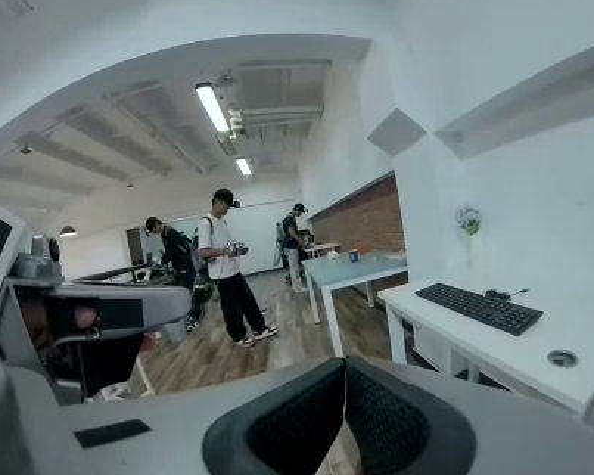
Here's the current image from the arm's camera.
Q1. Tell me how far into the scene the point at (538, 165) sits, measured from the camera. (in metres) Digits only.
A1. 0.512

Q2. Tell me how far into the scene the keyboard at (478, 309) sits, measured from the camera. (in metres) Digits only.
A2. 0.484

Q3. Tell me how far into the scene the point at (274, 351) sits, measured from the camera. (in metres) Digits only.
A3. 2.008

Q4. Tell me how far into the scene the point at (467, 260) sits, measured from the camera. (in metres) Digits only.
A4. 0.931

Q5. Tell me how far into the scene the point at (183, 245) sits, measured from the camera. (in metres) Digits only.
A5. 3.634

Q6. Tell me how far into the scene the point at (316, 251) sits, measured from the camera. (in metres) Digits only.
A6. 4.027

